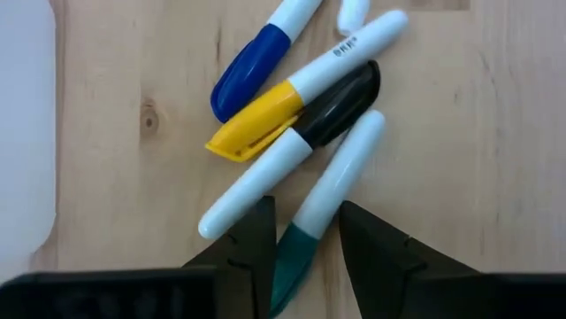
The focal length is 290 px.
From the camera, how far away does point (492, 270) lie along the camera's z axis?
102mm

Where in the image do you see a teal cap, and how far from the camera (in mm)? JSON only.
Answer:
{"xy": [297, 257], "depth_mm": 94}

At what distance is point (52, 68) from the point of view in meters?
0.109

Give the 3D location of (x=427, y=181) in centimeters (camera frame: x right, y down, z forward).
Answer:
(5.1, 0.7, 10.3)

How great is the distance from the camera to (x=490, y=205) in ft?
0.338

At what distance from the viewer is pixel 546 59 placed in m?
0.102

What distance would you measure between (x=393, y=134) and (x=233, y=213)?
64 mm

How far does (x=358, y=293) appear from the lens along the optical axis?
8.7 cm

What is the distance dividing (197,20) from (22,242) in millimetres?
106

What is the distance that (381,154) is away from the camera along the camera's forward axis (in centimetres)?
10.4

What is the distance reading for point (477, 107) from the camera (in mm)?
103

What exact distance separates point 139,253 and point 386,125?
102mm

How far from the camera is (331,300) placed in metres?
0.103

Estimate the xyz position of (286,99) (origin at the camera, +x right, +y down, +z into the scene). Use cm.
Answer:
(0.0, -2.0, 9.3)

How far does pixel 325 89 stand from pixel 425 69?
0.128 feet
